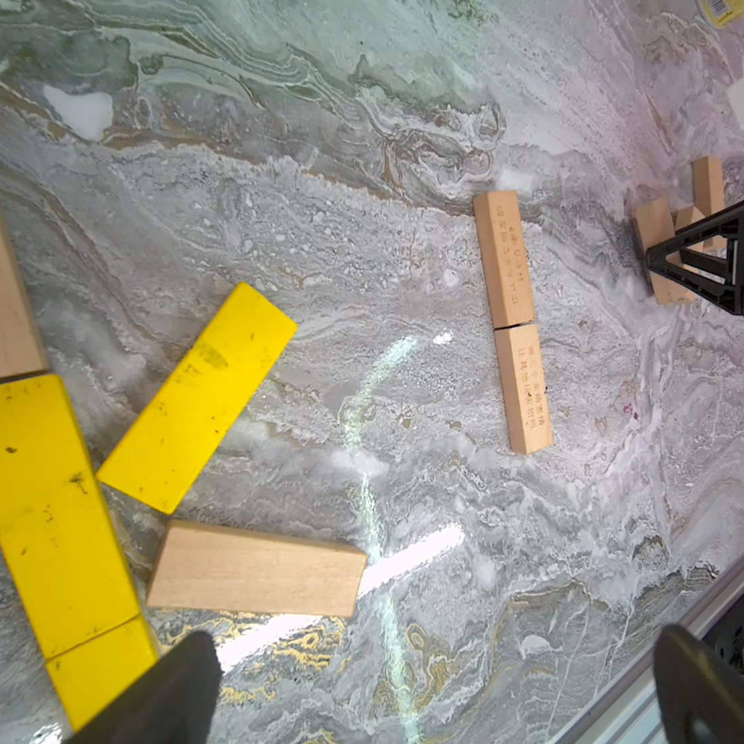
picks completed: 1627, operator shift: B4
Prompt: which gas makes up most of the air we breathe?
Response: nitrogen

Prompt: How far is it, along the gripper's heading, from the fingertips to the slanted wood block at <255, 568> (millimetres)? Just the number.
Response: 80

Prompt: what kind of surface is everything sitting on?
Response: shiny grey marble-patterned surface

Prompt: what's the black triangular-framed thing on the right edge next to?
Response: a few small wooden blocks

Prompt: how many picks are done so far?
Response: 1627 picks have been completed.

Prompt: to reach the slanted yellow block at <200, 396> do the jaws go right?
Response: No.

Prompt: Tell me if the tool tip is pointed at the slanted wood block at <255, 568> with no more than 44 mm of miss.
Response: No.

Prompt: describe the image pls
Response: Yellow and plain wooden blocks are spread over a glossy, swirly grey surface, with a black open-framed object at the right and dark gripper tips at the bottom corners.

